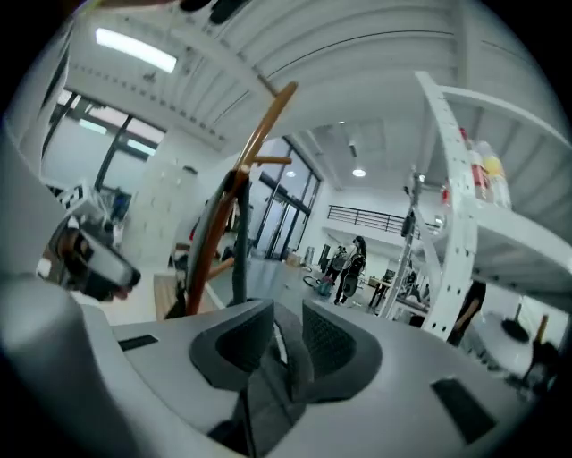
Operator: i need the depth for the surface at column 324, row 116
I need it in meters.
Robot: 1.239
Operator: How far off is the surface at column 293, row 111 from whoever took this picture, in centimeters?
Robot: 129.6
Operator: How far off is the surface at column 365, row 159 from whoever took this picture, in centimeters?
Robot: 419.8
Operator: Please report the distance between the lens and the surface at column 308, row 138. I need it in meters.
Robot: 4.068
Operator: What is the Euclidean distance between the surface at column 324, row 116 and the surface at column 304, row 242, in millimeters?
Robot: 5319
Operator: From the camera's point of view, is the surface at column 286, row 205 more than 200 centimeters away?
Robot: Yes.
